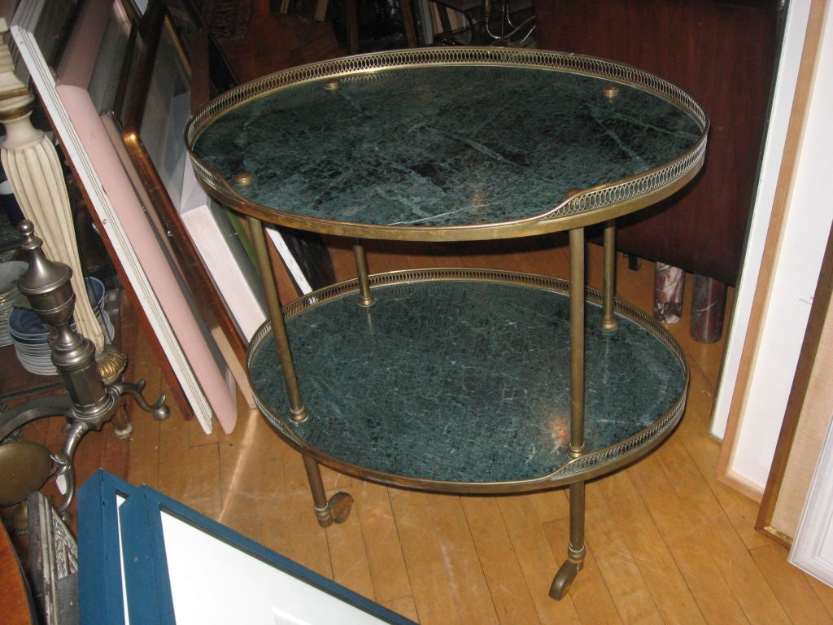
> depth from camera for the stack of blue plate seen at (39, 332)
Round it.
~2.3 meters
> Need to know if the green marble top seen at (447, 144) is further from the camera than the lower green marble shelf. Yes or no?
no
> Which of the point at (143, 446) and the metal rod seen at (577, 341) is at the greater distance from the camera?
the point at (143, 446)
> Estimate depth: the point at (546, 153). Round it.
~1.6 meters
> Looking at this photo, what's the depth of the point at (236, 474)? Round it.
~2.2 meters
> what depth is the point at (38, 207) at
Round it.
~2.0 meters
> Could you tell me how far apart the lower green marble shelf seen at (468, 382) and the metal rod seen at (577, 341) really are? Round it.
~0.4 meters
